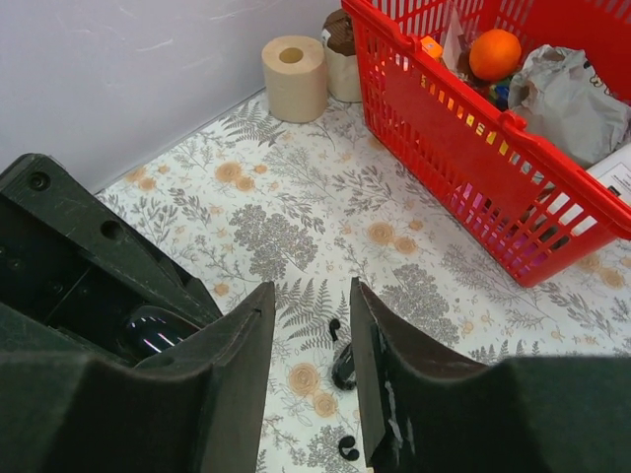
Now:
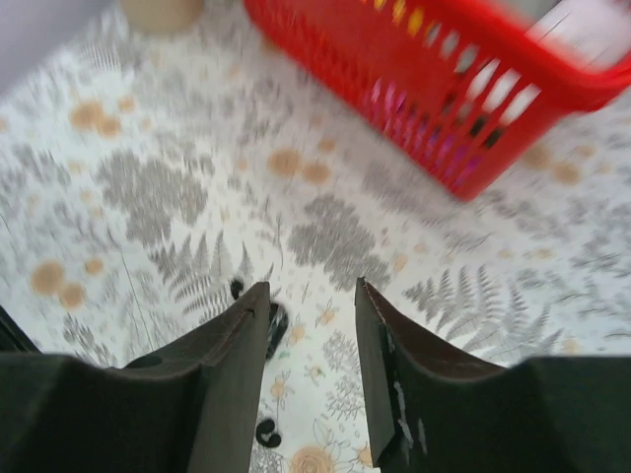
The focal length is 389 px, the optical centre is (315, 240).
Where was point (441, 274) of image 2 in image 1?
[501, 342]
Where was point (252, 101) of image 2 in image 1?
[359, 182]
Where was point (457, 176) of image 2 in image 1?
[522, 267]
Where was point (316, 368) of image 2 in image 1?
hidden
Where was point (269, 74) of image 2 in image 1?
[374, 163]
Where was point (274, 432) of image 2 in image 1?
[354, 447]
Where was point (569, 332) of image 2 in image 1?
hidden
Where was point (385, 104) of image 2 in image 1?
[468, 202]
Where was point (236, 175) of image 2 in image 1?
[341, 237]
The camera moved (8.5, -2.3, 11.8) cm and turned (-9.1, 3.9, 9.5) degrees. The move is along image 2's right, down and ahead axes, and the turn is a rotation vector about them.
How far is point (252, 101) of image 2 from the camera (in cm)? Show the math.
Same point in image 1: (359, 182)
Lens distortion: small
Without the rotation = (359, 182) rotated by (9.1, -3.9, -9.5) degrees = (318, 113)
Parallax in x = 318 - 252 = 66 px
Pixels from centre = 318 - 315 = 3 px
Depth = (focal length · move right - pixels from centre · move ahead) / parallax = (389 · 8.5 - 3 · 11.8) / 66 = (3306.5 - 35.4) / 66 = 3271.1 / 66 = 49.6 cm
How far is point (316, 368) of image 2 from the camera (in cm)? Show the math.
Same point in image 1: hidden, so can't triangulate
Depth by eye ≈ 38.8 cm
